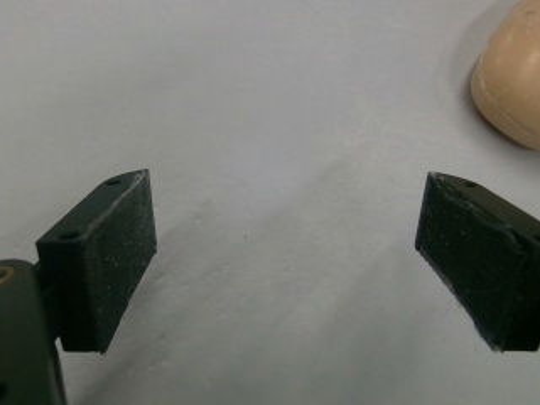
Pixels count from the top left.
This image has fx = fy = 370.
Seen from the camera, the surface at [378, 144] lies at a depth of 14.4 centimeters.
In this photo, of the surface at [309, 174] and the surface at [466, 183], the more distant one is the surface at [309, 174].
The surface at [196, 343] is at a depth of 11.0 centimeters.
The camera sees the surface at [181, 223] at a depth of 12.2 centimeters.
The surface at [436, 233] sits 9.8 centimeters from the camera.
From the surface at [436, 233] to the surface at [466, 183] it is 1.5 centimeters.
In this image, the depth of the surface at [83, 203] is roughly 8.1 centimeters.
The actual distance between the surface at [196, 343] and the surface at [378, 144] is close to 9.8 centimeters.
